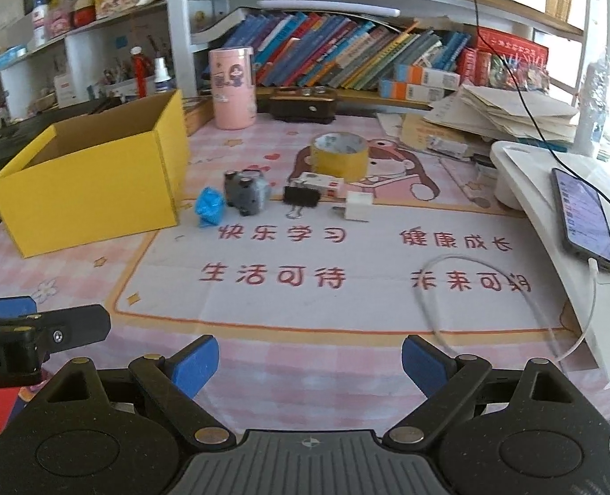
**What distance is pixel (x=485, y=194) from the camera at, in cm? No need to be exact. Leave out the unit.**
42

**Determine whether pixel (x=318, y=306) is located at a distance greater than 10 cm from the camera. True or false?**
true

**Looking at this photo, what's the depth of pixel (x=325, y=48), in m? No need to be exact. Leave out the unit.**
0.67

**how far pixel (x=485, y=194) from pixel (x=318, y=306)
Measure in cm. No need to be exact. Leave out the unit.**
32

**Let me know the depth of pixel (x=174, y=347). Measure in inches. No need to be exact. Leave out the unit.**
10

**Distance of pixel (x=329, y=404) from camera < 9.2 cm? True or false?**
false

